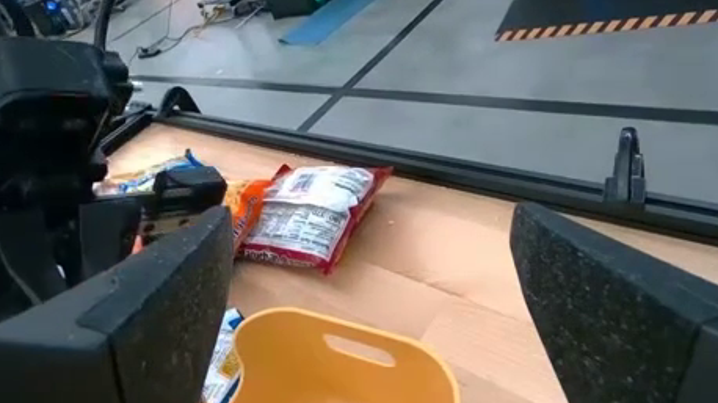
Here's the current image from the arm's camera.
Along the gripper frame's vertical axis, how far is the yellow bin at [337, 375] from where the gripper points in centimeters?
17 centimetres down in the wrist view.

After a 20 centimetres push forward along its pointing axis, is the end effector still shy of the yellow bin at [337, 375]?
no

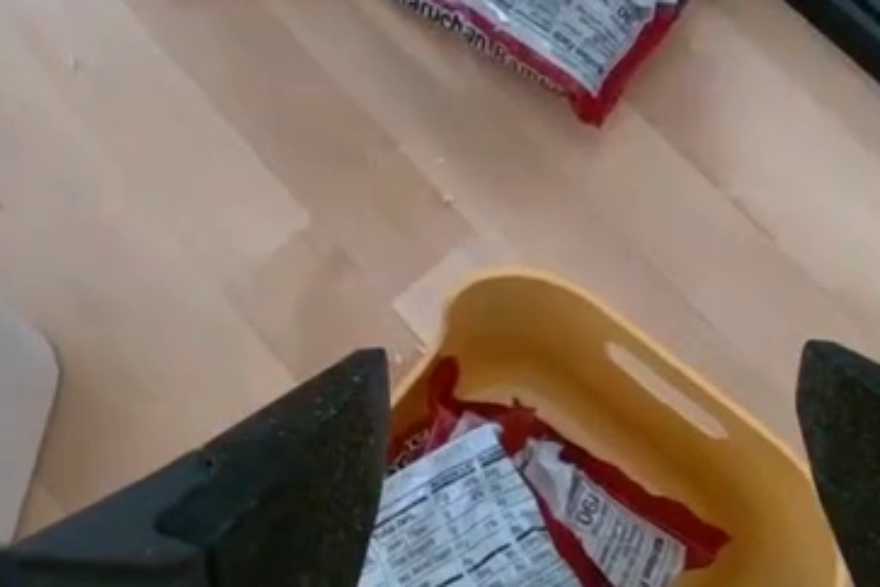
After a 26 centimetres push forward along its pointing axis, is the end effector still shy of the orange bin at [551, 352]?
no

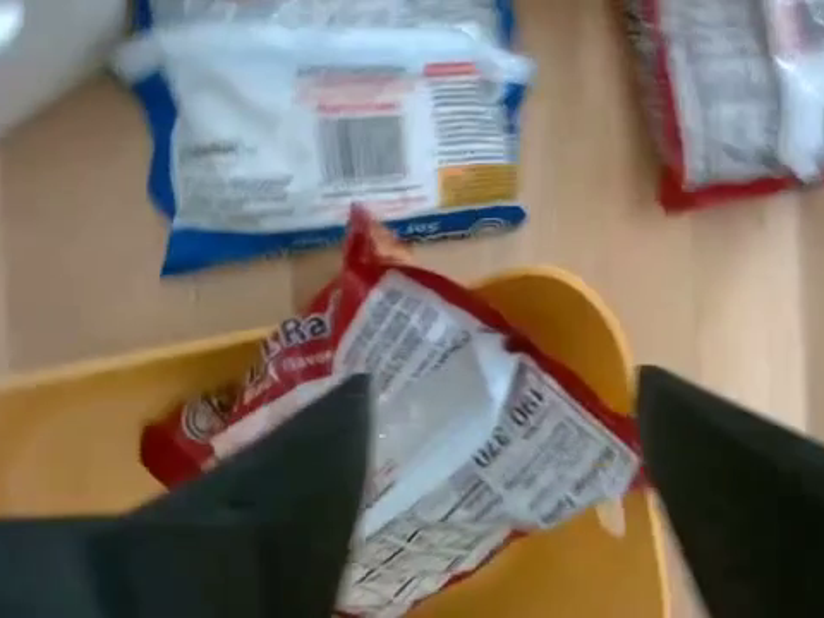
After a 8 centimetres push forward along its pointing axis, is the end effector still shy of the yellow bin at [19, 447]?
no

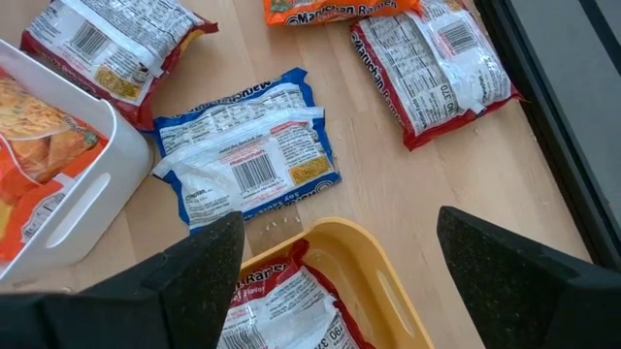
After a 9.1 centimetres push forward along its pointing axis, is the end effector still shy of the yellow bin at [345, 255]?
yes

